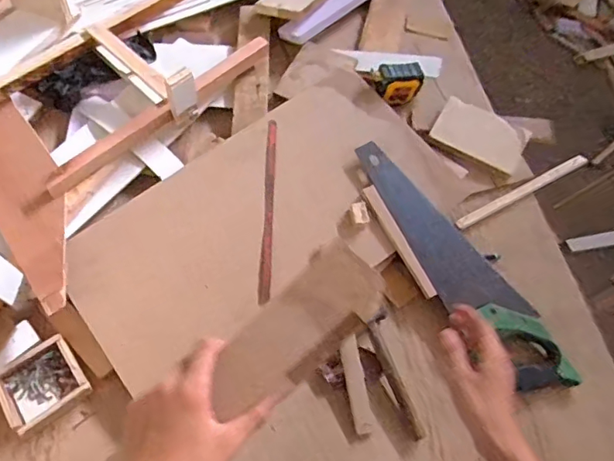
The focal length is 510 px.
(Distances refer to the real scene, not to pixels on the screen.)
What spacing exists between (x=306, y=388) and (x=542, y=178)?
0.53 m

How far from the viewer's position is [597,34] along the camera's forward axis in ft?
6.79

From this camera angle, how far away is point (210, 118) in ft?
3.02

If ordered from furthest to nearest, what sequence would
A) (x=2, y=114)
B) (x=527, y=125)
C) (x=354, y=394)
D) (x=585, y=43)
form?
(x=585, y=43), (x=527, y=125), (x=2, y=114), (x=354, y=394)

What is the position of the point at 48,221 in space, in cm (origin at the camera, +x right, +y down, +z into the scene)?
(-40.1, -1.5, 74.5)

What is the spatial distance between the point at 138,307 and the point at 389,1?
0.77 metres

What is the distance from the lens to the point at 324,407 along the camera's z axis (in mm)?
733

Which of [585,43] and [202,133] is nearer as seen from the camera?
[202,133]

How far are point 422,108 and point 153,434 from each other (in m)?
0.75

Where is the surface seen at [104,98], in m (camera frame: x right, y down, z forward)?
(-0.366, -0.240, 0.886)

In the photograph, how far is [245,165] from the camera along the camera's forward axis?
2.709 ft

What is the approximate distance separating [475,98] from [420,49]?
0.16 metres

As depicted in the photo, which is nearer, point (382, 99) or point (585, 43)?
point (382, 99)

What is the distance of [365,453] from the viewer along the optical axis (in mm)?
720

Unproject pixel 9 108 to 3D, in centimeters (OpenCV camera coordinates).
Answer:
(-53.0, -21.8, 84.5)

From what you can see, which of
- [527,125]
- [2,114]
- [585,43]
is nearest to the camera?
[2,114]

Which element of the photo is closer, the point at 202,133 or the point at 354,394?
the point at 354,394

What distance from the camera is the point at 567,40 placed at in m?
2.19

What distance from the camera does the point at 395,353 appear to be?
77.1 cm

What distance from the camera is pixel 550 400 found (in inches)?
30.44

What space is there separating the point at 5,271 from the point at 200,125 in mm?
420

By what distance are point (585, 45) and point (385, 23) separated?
1431mm

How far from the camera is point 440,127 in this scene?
93.1cm
